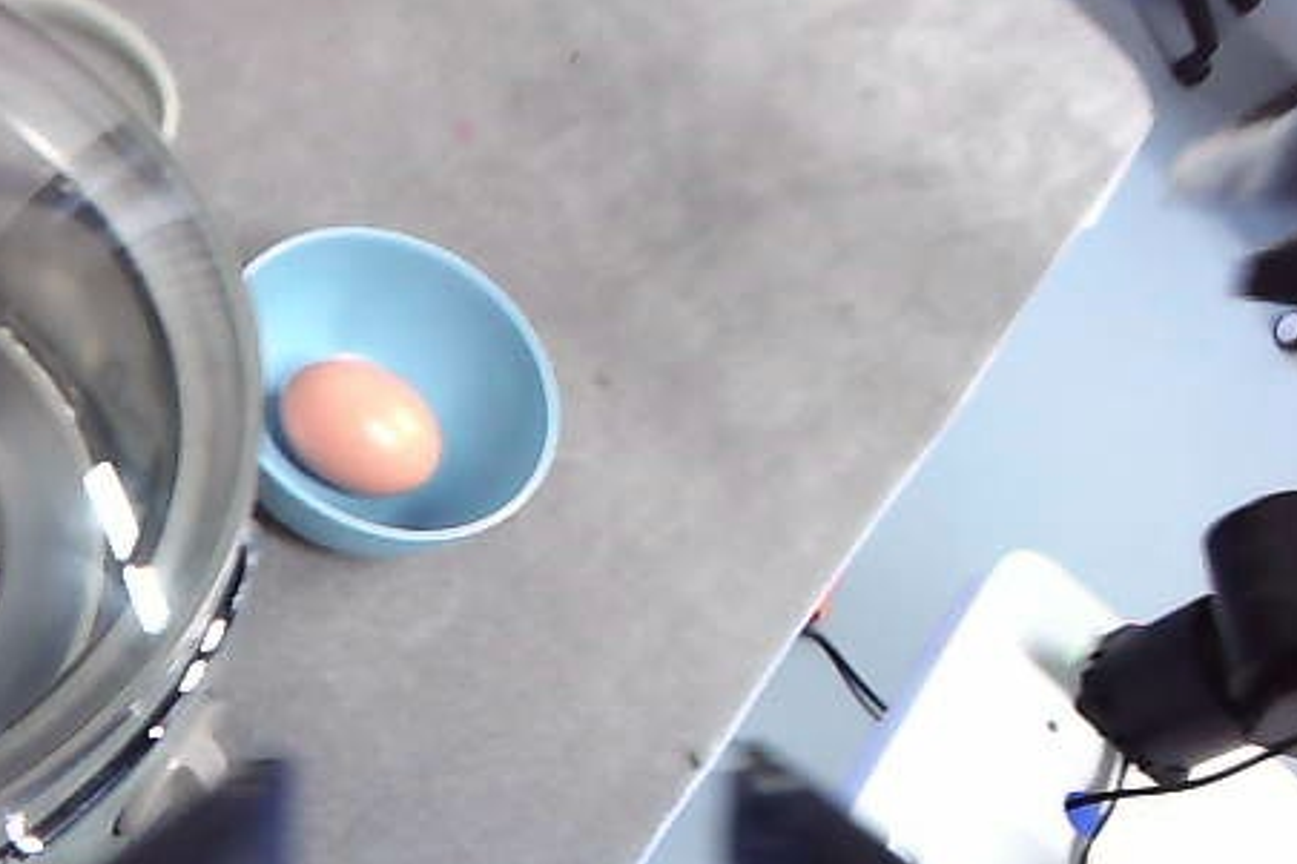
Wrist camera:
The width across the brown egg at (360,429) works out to 2.3 inches.
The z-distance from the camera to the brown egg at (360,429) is 17.5 inches.
